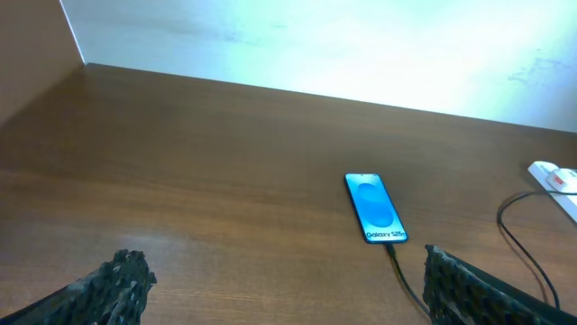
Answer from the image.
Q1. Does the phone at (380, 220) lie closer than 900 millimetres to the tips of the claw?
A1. yes

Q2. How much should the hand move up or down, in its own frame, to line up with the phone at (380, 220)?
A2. 241 millimetres down

